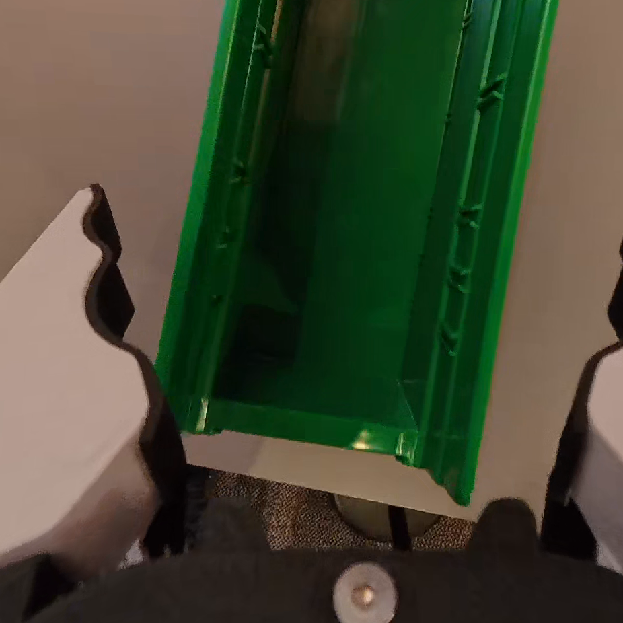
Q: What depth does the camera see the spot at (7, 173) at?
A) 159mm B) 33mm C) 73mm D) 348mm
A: D
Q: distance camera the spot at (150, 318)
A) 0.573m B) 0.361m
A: B
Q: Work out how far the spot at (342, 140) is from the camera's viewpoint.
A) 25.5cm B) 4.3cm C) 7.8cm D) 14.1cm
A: A
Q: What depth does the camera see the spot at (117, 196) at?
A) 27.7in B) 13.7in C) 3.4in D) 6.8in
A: B
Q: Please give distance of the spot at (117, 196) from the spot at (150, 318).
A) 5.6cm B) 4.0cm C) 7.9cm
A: C
